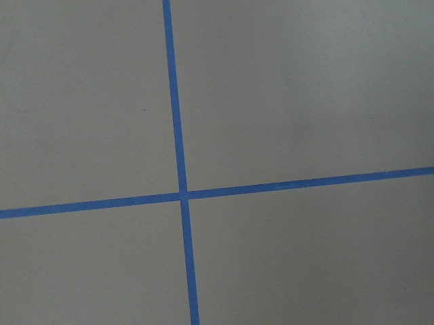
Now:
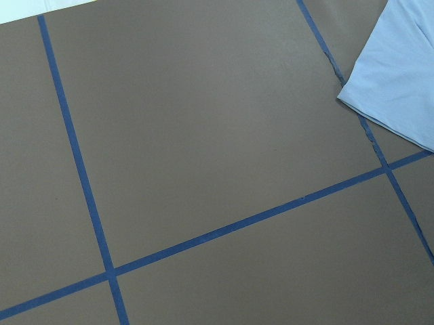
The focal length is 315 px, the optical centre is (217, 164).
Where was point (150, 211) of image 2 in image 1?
[233, 146]
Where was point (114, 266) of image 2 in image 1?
[188, 190]
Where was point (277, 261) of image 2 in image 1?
[346, 227]
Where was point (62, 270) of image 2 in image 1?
[137, 179]
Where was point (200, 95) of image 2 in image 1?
[307, 40]
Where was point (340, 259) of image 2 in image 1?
[407, 242]
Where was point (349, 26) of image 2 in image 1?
out of view
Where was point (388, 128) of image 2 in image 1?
out of view
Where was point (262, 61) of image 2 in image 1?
[379, 21]
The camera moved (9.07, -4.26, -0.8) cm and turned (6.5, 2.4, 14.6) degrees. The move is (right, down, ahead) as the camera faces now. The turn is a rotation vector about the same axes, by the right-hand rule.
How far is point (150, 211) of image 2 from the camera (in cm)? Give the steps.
Same point in image 1: (233, 146)
Lens distortion: small
Corrected for the turn = (233, 146) rotated by (-6.5, -2.4, -14.6) degrees = (219, 180)
Parallax in x = 219 - 150 = 69 px
Pixels from centre = 219 - 217 = 2 px
Depth = (focal length · move right - pixels from centre · move ahead) / parallax = (315 · 9.07 - 2 · (-0.8)) / 69 = (2857.05 - (-1.6)) / 69 = 2858.65 / 69 = 41.4 cm
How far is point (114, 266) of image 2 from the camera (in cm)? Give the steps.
Same point in image 1: (188, 190)
Lens distortion: small
Corrected for the turn = (188, 190) rotated by (-6.5, -2.4, -14.6) degrees = (186, 235)
Parallax in x = 186 - 114 = 72 px
Pixels from centre = 186 - 217 = -31 px
Depth = (focal length · move right - pixels from centre · move ahead) / parallax = (315 · 9.07 - (-31) · (-0.8)) / 72 = (2857.05 - 24.8) / 72 = 2832.25 / 72 = 39.3 cm
